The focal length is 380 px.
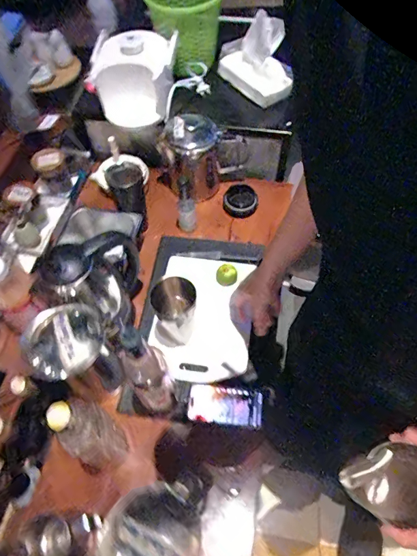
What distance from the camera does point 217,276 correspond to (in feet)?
2.796

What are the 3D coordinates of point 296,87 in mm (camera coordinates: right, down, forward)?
(218, -471, 946)

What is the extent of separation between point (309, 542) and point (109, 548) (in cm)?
92.4

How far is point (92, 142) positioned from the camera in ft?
3.438

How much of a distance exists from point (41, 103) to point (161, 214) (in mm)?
384

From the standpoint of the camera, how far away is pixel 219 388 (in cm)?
75.1

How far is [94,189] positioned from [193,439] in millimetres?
703

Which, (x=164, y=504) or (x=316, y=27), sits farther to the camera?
(x=316, y=27)

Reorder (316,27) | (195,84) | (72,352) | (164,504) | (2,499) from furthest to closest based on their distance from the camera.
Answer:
(195,84) → (316,27) → (2,499) → (72,352) → (164,504)

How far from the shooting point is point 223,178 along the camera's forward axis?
1.016m

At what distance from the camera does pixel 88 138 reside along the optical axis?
1.042 m

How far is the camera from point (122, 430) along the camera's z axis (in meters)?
0.706

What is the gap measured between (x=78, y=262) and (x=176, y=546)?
44.6cm

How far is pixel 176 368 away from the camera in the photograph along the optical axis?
0.774 meters

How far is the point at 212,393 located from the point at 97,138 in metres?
0.759

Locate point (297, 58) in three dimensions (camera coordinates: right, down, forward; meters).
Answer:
(0.215, -0.530, 0.923)

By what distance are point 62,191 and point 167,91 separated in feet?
1.235

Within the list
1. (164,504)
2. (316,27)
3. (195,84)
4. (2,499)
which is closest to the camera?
(164,504)

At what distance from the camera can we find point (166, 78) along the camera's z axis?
97.3 centimetres

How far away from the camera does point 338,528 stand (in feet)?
3.838

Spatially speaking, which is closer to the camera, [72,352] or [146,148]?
[72,352]

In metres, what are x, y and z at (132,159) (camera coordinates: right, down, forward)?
(-0.203, -0.316, 1.022)
